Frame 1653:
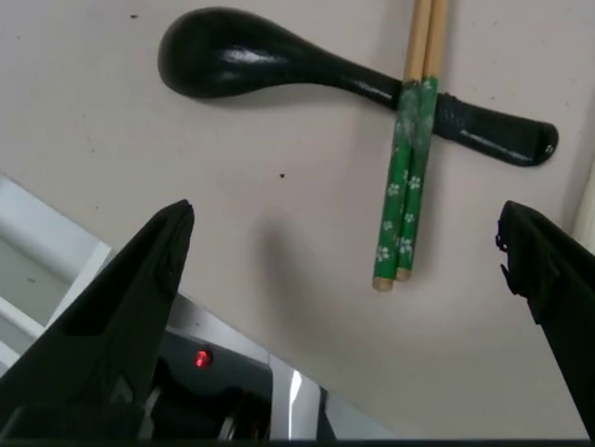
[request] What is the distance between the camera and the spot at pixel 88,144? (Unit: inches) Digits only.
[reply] 7.3
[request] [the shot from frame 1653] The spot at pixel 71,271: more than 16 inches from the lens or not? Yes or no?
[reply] yes
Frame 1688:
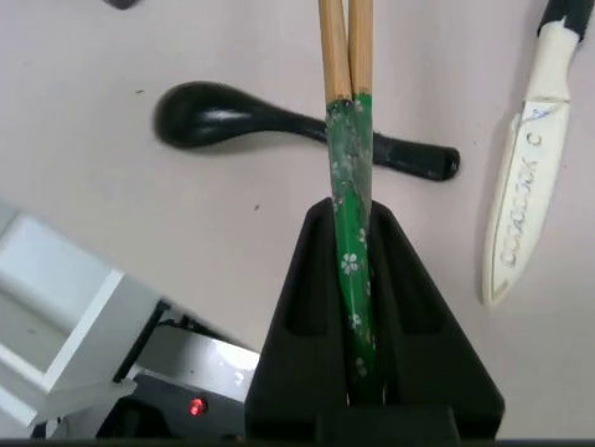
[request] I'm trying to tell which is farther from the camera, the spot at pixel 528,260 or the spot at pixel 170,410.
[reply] spot at pixel 170,410
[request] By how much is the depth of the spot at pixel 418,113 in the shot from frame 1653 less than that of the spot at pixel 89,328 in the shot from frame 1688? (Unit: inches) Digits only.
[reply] 14.3
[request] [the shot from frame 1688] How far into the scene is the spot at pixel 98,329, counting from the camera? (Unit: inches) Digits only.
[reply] 20.6
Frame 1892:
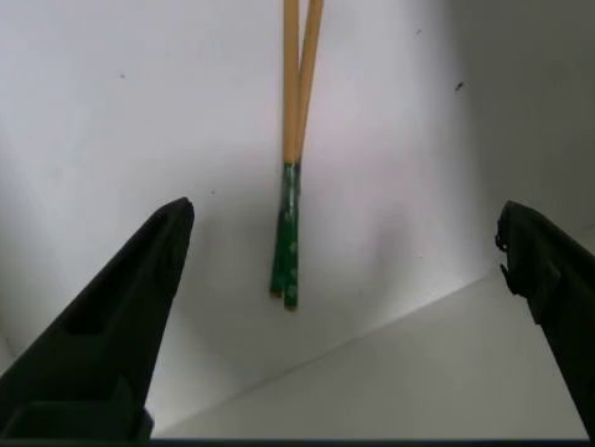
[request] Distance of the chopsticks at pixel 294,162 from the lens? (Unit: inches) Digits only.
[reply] 8.2
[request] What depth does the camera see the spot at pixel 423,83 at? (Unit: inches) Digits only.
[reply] 8.9
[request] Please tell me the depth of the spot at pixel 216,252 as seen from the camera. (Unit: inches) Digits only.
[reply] 8.2
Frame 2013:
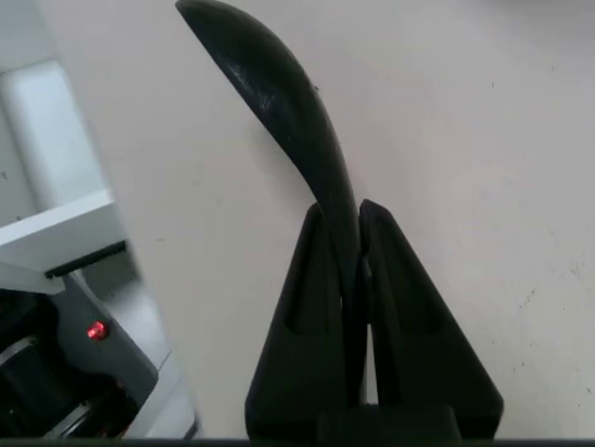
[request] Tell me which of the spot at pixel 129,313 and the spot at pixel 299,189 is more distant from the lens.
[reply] spot at pixel 129,313
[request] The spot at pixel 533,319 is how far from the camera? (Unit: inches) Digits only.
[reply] 6.3
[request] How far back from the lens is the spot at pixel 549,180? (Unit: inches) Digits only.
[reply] 6.9
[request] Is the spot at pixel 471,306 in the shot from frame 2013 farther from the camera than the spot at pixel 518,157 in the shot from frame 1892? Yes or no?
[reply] no
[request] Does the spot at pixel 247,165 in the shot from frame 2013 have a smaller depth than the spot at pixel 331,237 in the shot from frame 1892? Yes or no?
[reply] yes
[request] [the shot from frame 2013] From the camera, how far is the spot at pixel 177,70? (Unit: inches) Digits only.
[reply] 6.9
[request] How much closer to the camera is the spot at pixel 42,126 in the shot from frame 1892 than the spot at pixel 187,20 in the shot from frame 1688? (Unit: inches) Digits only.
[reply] 2.9
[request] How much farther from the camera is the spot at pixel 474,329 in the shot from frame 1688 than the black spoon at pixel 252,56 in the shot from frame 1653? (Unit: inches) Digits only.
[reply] 1.4
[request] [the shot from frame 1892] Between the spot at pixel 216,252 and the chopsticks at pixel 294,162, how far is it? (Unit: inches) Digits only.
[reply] 2.4
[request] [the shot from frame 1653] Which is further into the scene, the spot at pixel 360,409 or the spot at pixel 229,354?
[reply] spot at pixel 229,354
